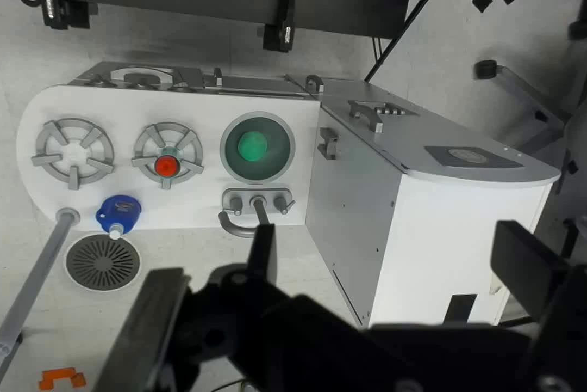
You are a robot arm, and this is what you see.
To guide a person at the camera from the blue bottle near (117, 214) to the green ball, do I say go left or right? right
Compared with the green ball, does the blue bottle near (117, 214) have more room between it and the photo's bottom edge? no
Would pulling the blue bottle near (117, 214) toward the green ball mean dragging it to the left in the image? no
